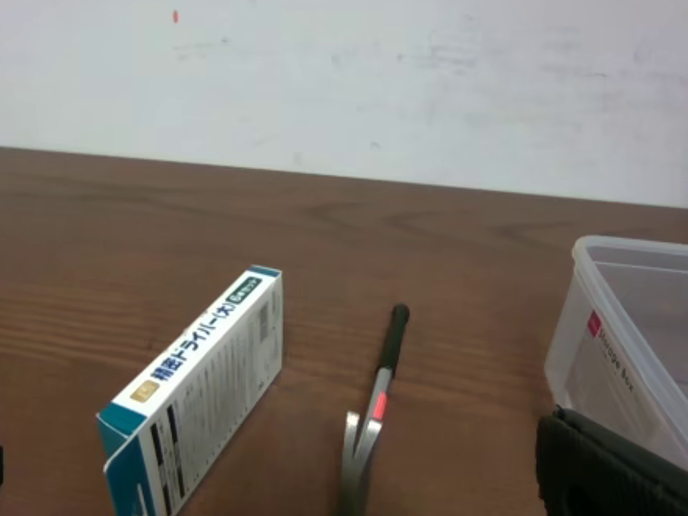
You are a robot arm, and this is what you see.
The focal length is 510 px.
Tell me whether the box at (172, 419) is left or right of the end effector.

Left

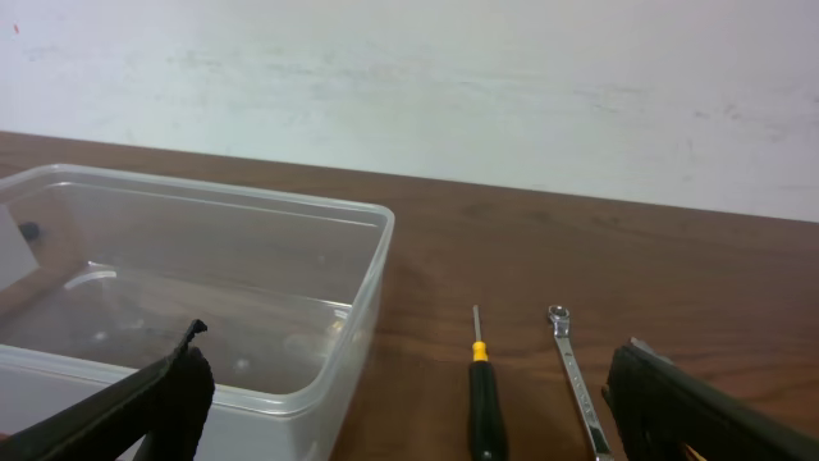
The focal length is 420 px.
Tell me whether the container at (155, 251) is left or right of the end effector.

Left

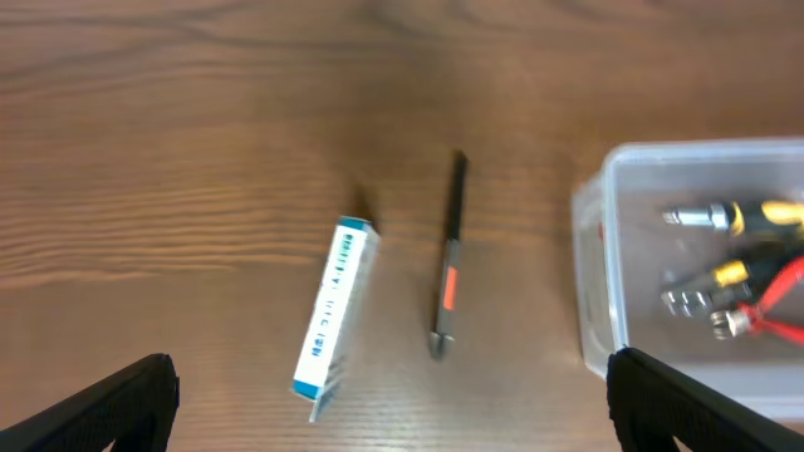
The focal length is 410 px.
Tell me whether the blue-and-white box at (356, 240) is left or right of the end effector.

Left

